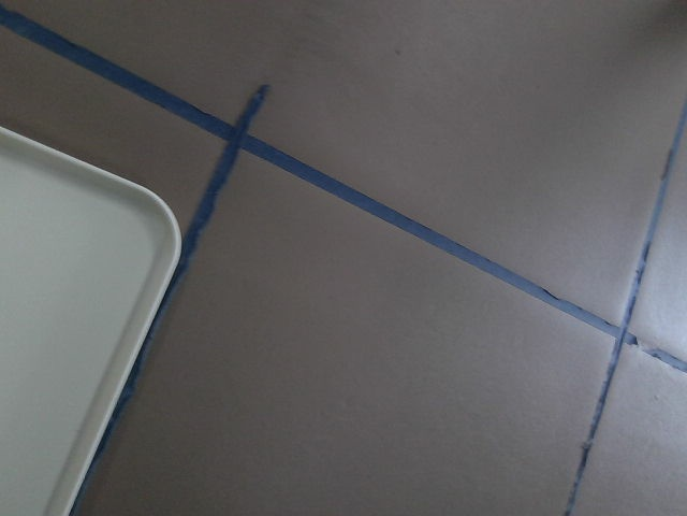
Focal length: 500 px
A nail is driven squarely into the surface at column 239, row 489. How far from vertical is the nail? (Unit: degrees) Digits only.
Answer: 0
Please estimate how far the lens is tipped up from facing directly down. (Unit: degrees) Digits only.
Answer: 26
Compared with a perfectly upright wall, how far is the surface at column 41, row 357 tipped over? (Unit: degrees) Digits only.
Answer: 89
